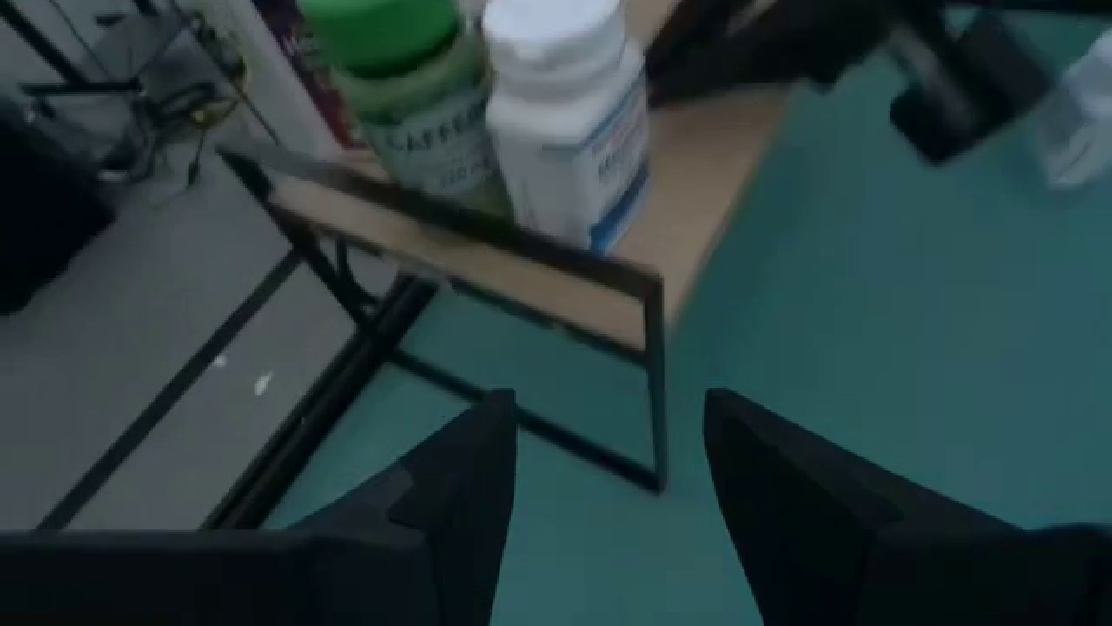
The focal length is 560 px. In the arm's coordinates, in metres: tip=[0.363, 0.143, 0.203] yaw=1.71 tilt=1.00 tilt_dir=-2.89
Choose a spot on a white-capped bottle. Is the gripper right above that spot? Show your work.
White-capped bottle: pixel (565, 110)
Spot straight below the gripper: (654, 609)
Gap right in the picture ≈ -0.007 m
Gap up in the picture ≈ 0.091 m
Picture right, in the arm's axes = (cos(yaw), sin(yaw)) = (cos(1.71), sin(1.71)) = (-0.139, 0.990)
Picture up, in the arm's axes = (-sin(yaw), cos(yaw)) = (-0.990, -0.139)
Move = gap right × picture right + gap up × picture up = -0.007 × (-0.139, 0.990) + 0.091 × (-0.990, -0.139) = (-0.089, -0.020) m
Target = tip + move = (0.363, 0.143) + (-0.089, -0.020) = (0.274, 0.123) m
Length of the move = √((-0.089)² + (-0.020)²) = 0.091 m
Lined up (within 0.02 m)? 0.091 ≥ 0.02, so no
